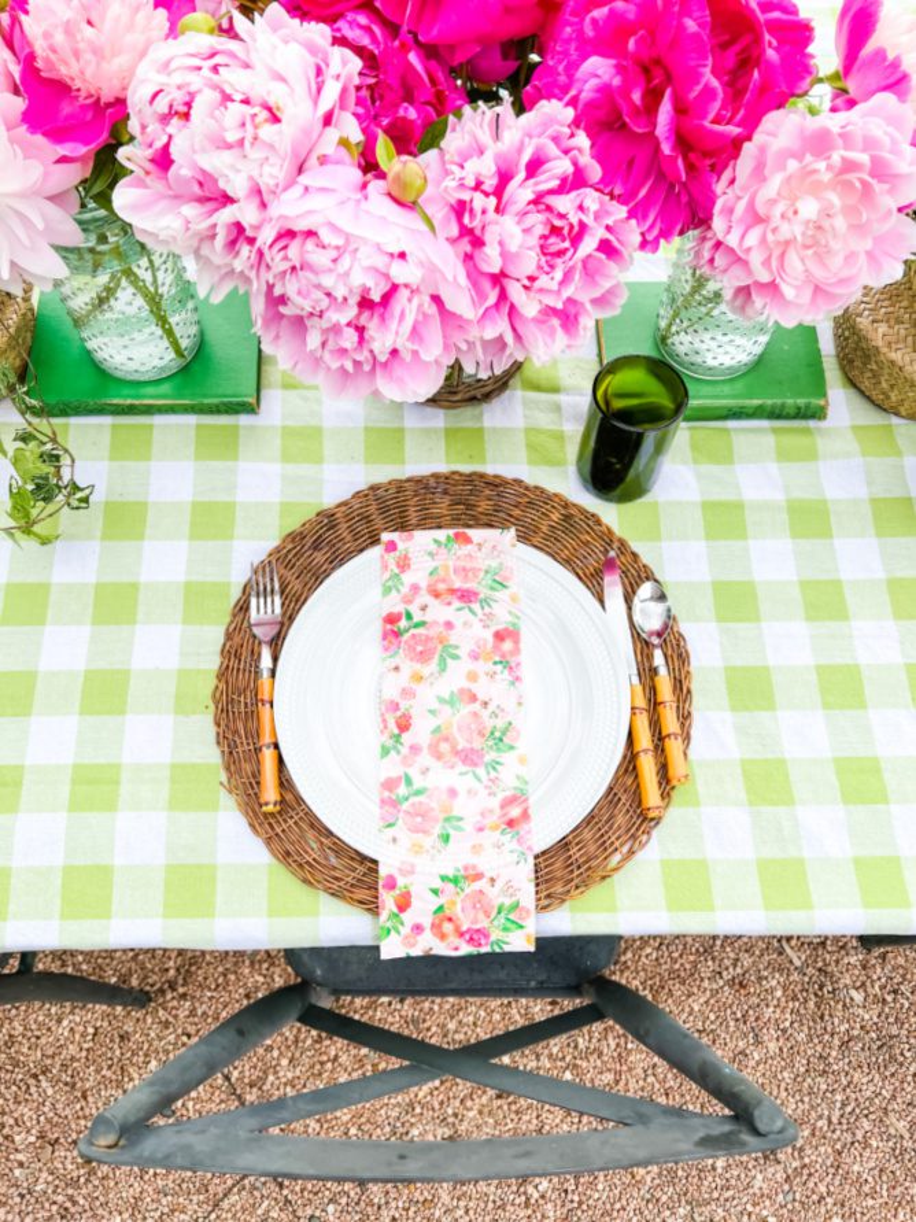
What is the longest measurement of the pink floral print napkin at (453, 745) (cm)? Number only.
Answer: 32.5
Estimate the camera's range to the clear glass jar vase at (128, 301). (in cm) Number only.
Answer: 105.6
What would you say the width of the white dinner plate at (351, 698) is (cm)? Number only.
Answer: 27.6
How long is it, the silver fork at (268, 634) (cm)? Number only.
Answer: 19.6
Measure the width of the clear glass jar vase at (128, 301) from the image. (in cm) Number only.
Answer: 9.5
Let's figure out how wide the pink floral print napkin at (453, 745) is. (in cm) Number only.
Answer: 10.8
